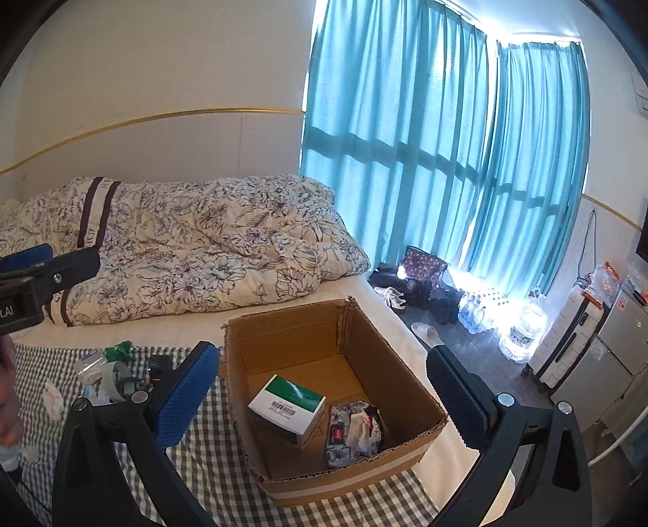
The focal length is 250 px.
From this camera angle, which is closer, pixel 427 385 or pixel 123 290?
pixel 427 385

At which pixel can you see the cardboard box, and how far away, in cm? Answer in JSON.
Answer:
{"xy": [284, 328], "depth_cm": 41.3}

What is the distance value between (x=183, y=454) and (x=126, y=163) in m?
1.322

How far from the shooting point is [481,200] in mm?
1801

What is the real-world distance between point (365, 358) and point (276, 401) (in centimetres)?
16.8

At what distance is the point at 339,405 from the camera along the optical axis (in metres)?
0.375

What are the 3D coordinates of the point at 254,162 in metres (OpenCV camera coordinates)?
(-0.360, -0.566, 1.172)

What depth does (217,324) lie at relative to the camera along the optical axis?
0.562 metres

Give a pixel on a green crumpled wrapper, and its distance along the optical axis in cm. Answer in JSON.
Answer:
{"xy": [120, 351], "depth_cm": 38.9}

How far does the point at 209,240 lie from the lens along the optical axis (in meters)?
0.740

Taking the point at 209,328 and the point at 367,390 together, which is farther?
the point at 209,328

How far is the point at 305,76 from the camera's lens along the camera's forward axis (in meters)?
1.011

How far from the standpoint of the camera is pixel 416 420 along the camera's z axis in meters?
0.283

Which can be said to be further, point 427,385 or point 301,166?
point 301,166

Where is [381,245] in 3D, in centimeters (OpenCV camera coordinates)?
(42.7, -20.2, 180.9)

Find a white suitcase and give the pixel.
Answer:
(567,345)

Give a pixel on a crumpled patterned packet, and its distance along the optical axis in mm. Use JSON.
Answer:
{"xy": [354, 432], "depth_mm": 314}

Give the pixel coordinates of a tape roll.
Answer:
[116, 379]

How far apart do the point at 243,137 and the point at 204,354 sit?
127.7 cm

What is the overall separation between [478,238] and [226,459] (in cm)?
232.0

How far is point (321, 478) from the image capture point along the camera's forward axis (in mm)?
183

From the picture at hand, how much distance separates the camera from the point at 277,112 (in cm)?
107.5
